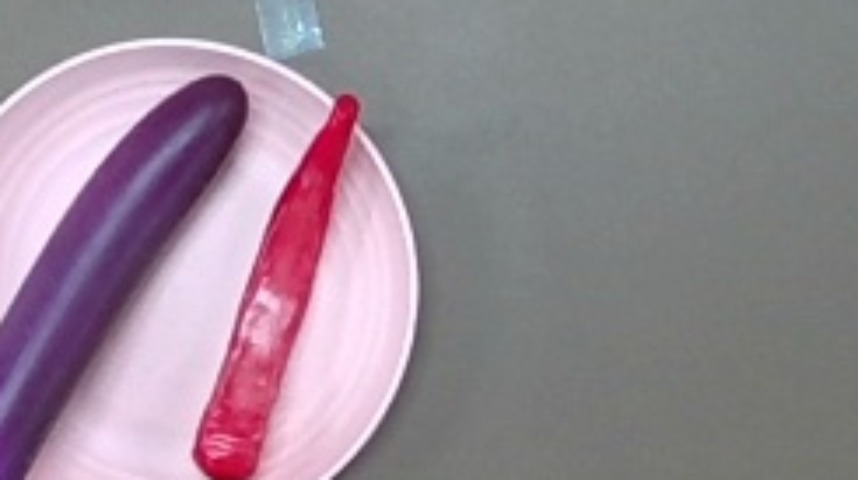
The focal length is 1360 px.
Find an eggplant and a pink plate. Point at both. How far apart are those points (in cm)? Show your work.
Eggplant: pixel (152, 180), depth ≈ 51.9 cm
Pink plate: pixel (113, 471), depth ≈ 54.8 cm
Difference in the image plane ≈ 11.6 cm
Depth difference = 54.8 - 51.9 = 2.9 cm
Straight-line distance = √(difference in the image plane² + depth difference²) = √(11.6² + 2.9²) = 12.0 cm
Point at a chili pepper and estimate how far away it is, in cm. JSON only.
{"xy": [229, 443], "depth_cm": 52.4}
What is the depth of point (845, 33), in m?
0.538
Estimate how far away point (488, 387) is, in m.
0.552
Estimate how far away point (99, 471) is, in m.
0.547
